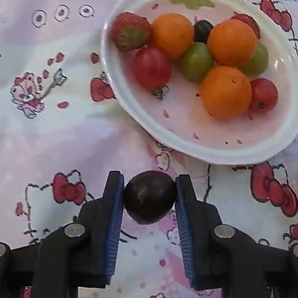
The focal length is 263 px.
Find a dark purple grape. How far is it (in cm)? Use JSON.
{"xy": [149, 197], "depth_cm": 10.9}
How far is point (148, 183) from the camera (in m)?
0.112
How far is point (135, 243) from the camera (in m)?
0.160
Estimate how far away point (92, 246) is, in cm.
7.2
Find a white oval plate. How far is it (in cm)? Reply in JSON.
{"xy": [295, 81], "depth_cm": 23.3}
